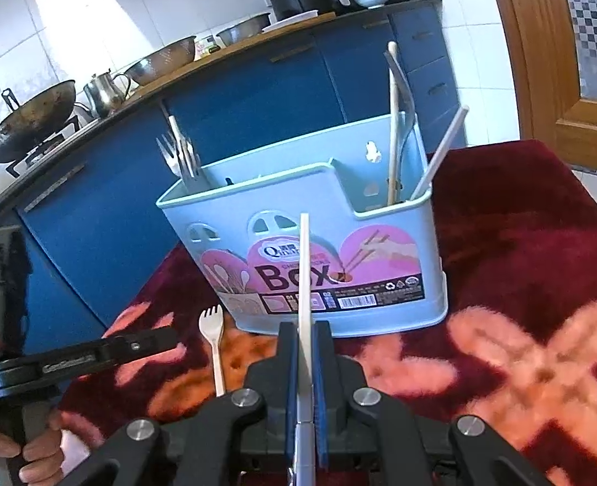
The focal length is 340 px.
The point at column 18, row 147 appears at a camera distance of 60.2 cm.
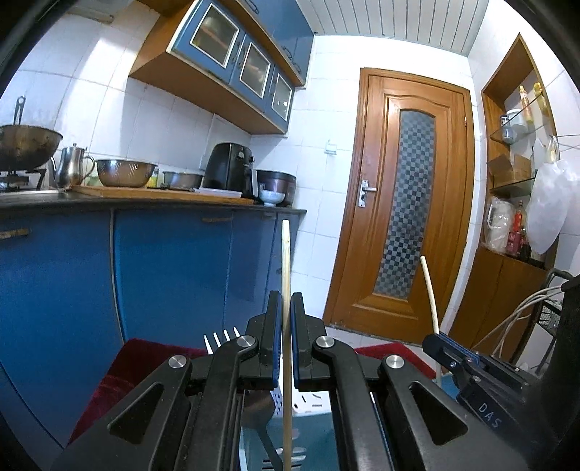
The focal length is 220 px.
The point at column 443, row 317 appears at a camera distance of 123.7 cm.
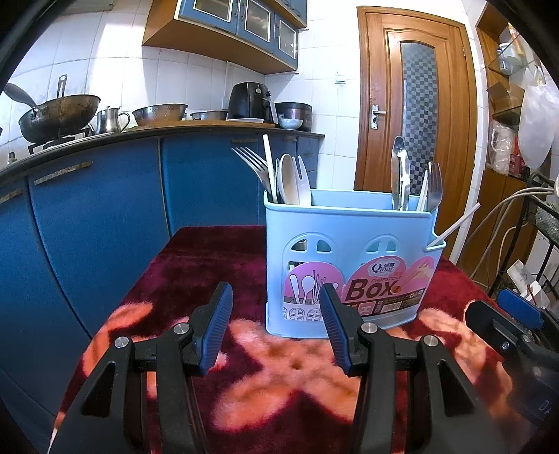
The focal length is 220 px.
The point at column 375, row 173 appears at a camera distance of 138.6 cm.
